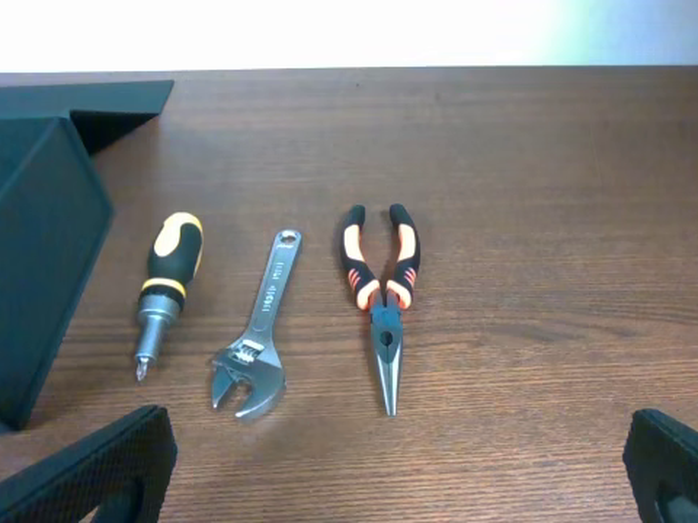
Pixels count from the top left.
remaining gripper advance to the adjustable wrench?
The axial distance from the jaws to the adjustable wrench is 0.139 m.
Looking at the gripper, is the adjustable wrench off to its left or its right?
Relative to the end effector, the adjustable wrench falls on the left.
